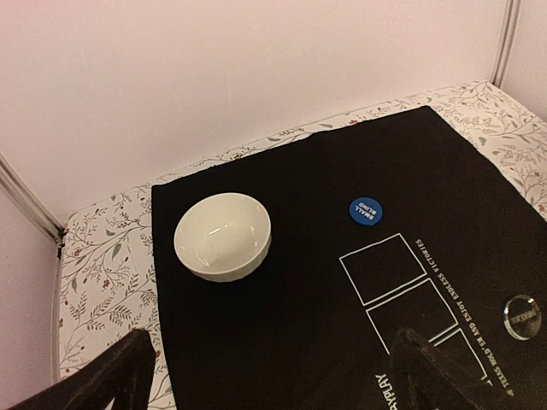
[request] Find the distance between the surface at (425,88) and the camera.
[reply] 59.0 cm
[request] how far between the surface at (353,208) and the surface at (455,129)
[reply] 31.4 cm
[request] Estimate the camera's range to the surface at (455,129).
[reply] 49.9 cm
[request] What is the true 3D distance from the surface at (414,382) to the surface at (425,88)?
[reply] 68.9 cm
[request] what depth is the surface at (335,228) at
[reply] 39.2 cm
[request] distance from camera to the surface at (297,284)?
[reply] 34.7 cm
